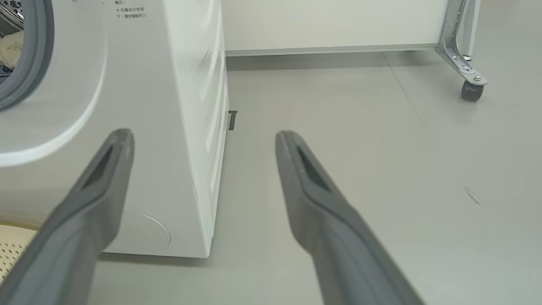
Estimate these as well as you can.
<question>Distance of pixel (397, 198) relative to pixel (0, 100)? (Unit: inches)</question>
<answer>25.0 in</answer>
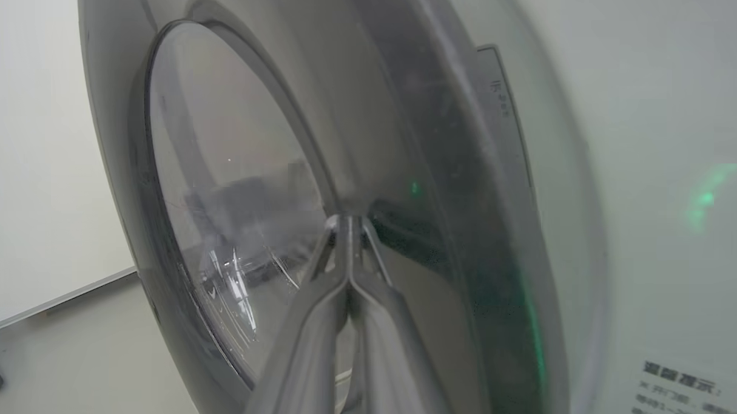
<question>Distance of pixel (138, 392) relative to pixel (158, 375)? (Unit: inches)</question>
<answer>1.9 in</answer>
